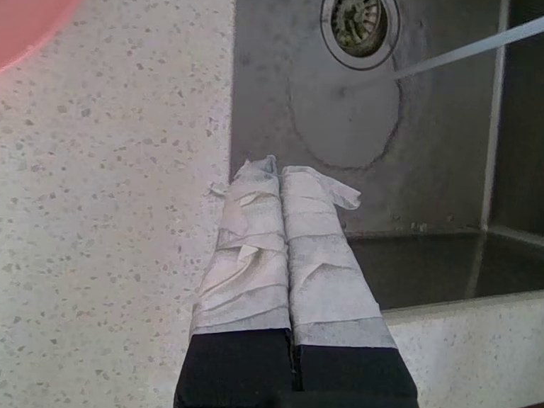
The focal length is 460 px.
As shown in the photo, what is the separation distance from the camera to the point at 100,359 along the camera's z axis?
0.257 meters

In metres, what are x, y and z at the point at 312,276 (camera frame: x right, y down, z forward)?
(0.008, 0.014, 0.090)

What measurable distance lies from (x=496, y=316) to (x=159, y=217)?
304 millimetres

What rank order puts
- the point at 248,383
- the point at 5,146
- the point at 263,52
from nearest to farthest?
the point at 248,383
the point at 5,146
the point at 263,52

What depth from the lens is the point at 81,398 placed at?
0.254 m

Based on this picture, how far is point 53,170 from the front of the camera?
0.764 ft

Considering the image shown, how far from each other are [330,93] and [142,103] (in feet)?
1.172

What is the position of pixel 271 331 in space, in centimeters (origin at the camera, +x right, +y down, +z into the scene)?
(0.0, 2.2, 8.1)

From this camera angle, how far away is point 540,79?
2.071 ft

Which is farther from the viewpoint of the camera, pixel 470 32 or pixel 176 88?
pixel 470 32

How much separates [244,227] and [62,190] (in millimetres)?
173

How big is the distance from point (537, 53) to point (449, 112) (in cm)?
13.0

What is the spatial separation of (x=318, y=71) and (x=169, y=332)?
38.7cm

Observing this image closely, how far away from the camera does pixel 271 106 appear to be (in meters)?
0.533

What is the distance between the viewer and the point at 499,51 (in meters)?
0.675

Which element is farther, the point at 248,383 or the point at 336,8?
the point at 336,8

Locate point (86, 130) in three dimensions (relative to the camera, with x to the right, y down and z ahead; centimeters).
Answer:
(-9.9, -3.9, 23.8)

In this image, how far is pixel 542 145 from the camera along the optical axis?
62.6 cm

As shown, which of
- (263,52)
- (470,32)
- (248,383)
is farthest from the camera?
(470,32)

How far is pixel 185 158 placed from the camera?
0.266 meters

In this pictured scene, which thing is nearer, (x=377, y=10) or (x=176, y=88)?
(x=176, y=88)

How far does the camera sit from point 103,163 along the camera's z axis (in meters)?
0.245

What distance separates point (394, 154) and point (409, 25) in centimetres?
16.7
